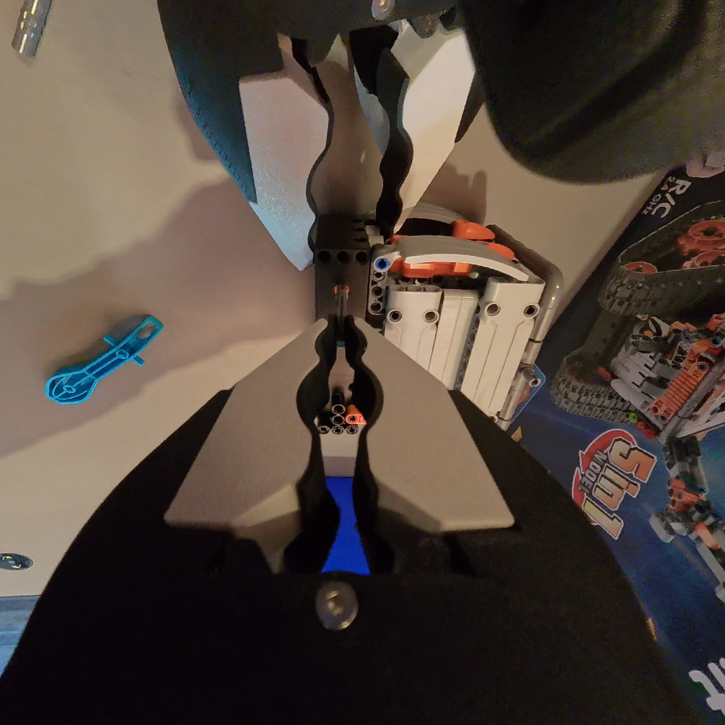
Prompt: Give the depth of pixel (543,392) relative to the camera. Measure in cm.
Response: 28.7

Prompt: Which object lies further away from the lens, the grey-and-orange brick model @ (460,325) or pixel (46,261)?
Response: pixel (46,261)

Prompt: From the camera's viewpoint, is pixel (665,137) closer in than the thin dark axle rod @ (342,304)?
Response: yep

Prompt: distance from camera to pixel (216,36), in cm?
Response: 7.7

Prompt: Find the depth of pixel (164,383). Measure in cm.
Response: 25.9

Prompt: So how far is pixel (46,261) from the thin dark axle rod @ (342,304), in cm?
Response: 18.0

